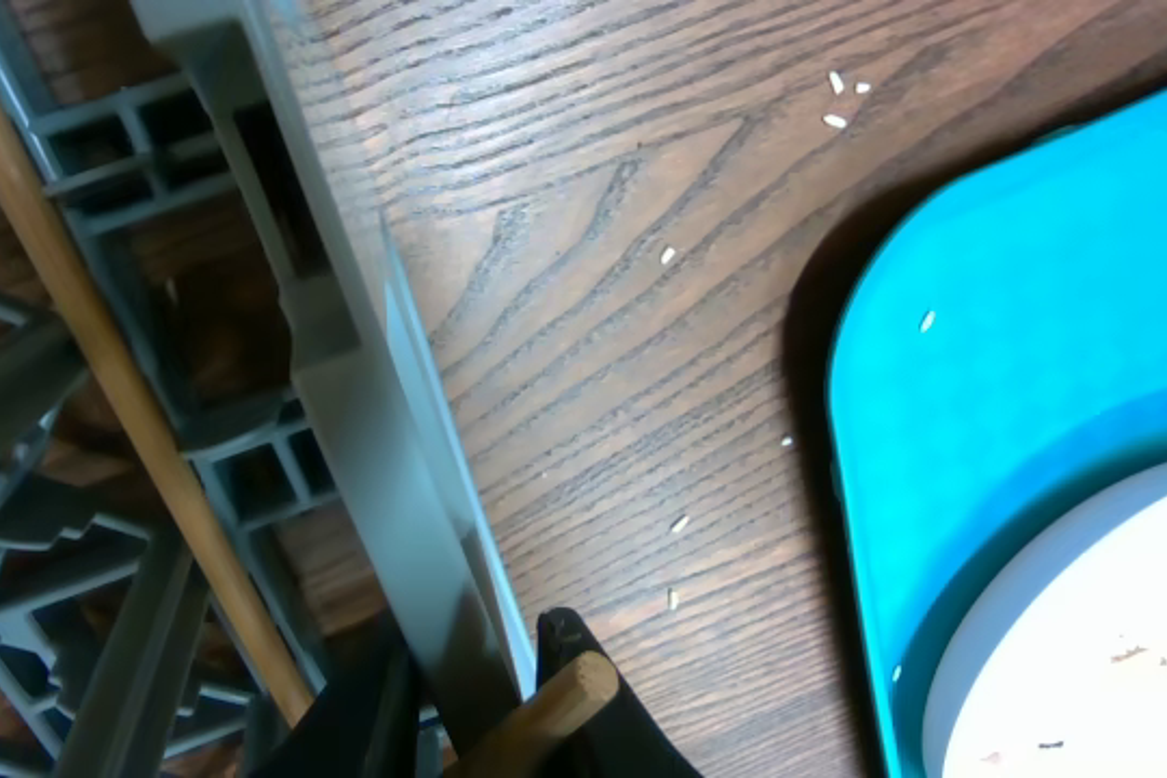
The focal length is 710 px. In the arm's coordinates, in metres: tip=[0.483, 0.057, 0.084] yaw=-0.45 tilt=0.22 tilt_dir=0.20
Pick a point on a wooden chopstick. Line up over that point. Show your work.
Wooden chopstick: pixel (554, 703)
Where the gripper would land: (413, 413)
Gap right in the picture ~ 0.004 m
Gap up in the picture ~ 0.011 m (as if seen from straight overhead; perspective puts the point's pixel below the landing spot)
Picture right, in the arm's axes = (cos(yaw), sin(yaw)) = (cos(-0.45), sin(-0.45)) = (0.900, -0.435)
Picture up, in the arm's axes = (-sin(yaw), cos(yaw)) = (0.435, 0.900)
Move = gap right * picture right + gap up * picture up = 0.004 * (0.900, -0.435) + 0.011 * (0.435, 0.900) = (0.008, 0.008) m
Target = tip + move = (0.483, 0.057) + (0.008, 0.008) = (0.491, 0.065) m
Distance to move = sqrt(0.008**2 + 0.008**2) = 0.011 m
Already lined up (within 0.02 m)? 0.011 < 0.02, so yes
